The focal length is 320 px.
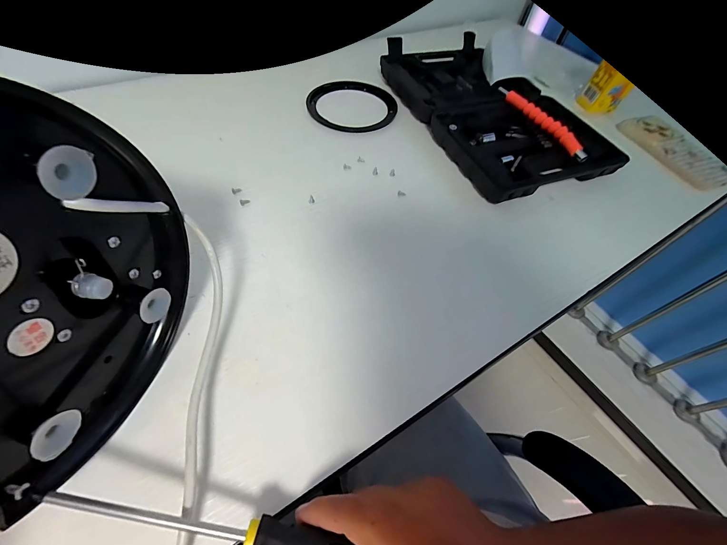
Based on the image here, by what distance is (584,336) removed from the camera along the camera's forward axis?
3.475 ft

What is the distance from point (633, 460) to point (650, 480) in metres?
0.068

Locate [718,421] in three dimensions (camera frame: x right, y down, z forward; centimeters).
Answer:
(99.8, 42.0, 90.2)

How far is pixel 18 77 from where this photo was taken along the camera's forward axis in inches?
16.04

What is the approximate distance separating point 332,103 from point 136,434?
0.467 m

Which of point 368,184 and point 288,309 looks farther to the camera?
point 368,184

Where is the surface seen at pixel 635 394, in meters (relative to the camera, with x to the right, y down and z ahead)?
(0.839, 0.375, 0.988)

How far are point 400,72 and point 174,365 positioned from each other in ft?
1.640

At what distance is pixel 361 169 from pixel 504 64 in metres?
0.348

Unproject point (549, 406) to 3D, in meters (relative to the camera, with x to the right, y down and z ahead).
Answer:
(0.677, 0.490, 1.168)

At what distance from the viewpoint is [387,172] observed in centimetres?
40.4

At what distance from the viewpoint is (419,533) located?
16.6 centimetres

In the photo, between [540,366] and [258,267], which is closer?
[258,267]

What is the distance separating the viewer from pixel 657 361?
96.6 centimetres

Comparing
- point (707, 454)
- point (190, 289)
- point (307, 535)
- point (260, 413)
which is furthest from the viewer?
point (707, 454)

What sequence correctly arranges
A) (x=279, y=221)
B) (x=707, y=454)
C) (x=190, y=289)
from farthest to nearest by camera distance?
(x=707, y=454) > (x=279, y=221) > (x=190, y=289)

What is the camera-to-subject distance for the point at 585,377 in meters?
1.081

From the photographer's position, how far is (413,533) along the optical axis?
166mm

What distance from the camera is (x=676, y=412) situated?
0.932 meters

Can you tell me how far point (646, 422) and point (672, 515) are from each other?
1.011 meters

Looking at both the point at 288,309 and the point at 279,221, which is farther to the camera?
the point at 279,221

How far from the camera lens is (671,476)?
97.1 centimetres

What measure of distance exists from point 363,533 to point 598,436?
129.2 centimetres
